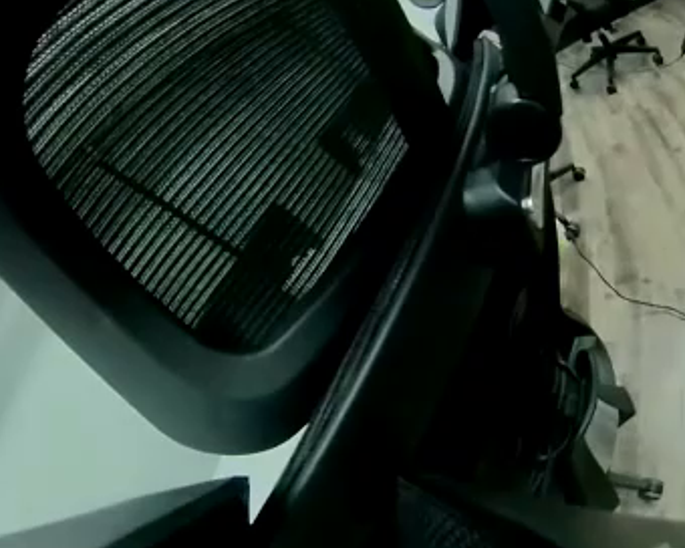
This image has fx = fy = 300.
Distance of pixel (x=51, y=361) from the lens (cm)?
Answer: It's roughly 90.7 centimeters from the lens.
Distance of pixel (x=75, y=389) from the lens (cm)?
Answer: It's roughly 93.5 centimeters from the lens.
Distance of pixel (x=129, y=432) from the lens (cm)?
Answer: It's roughly 101.2 centimeters from the lens.
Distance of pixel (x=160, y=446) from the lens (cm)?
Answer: It's roughly 106.6 centimeters from the lens.
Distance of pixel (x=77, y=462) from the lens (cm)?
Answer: It's roughly 83.8 centimeters from the lens.
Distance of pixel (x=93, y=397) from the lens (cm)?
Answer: It's roughly 97.0 centimeters from the lens.
